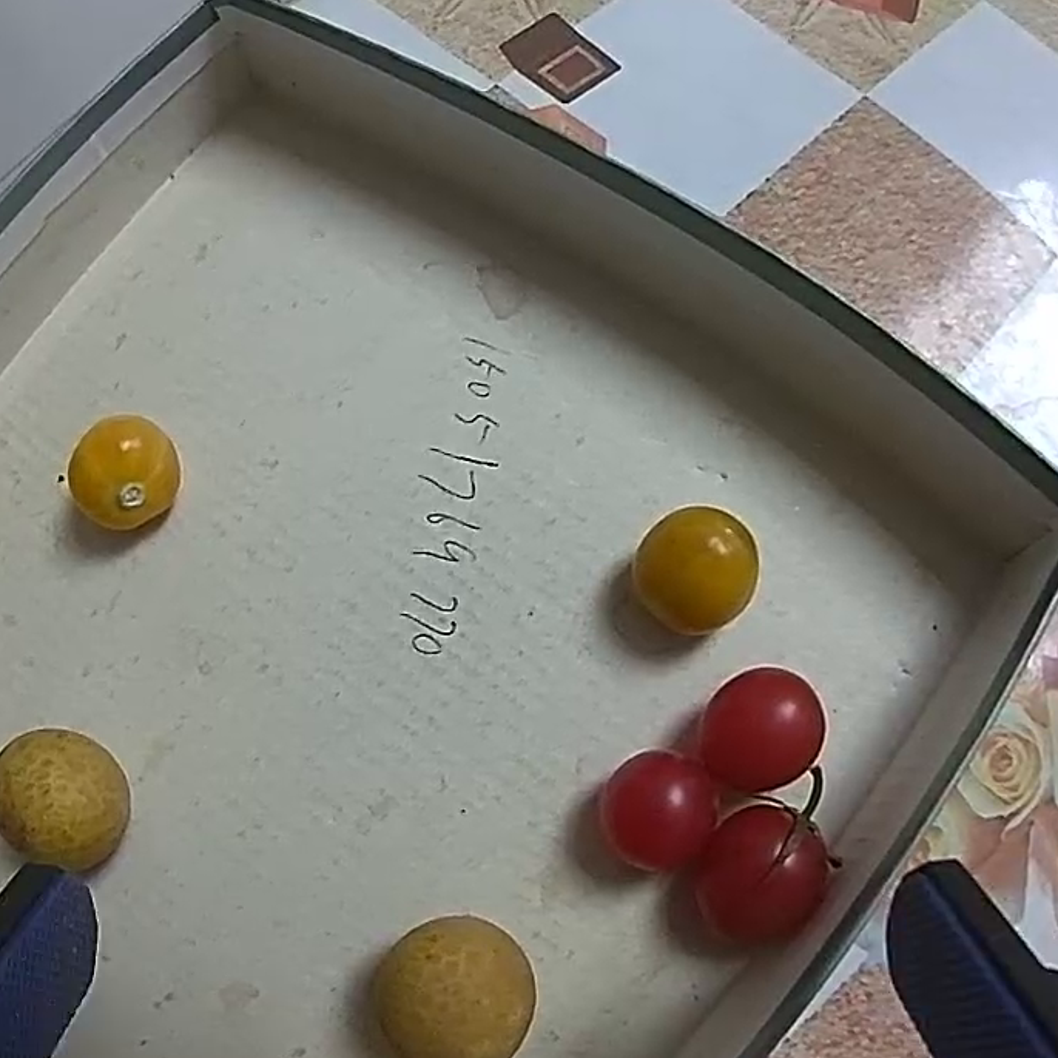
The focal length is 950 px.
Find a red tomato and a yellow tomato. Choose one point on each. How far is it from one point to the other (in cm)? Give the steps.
Red tomato: at (764, 722), depth: about 15.0 cm
Yellow tomato: at (122, 472), depth: about 16.8 cm
Gap across the image: about 12.2 cm
Depth gap = 16.8 - 15.0 = 1.8 cm
Straight-line distance = sqrt(gap across the image^2 + depth gap^2) = sqrt(12.2^2 + 1.8^2) = 12.3 cm
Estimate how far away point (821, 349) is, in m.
0.16
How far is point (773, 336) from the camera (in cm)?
16.7
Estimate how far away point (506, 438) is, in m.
0.18
